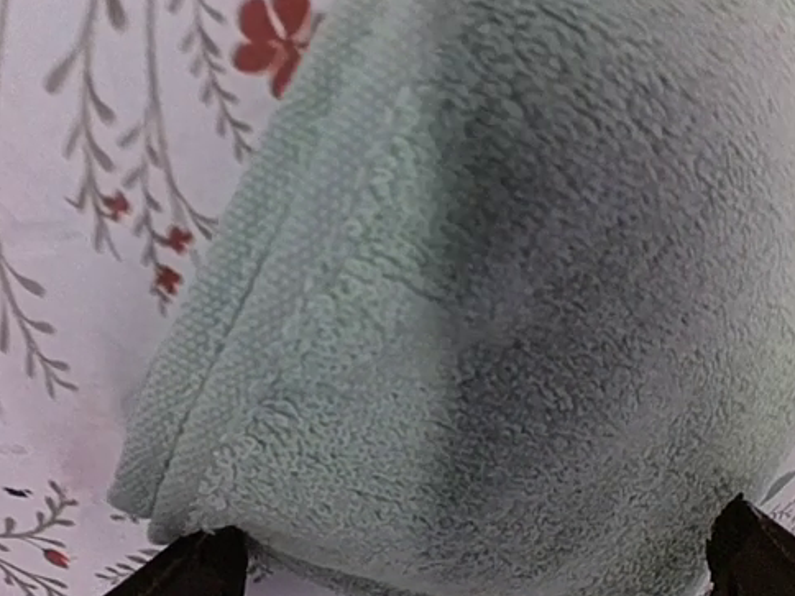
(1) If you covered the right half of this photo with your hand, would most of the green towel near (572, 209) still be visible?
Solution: no
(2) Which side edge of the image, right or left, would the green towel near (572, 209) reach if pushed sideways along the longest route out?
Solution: left
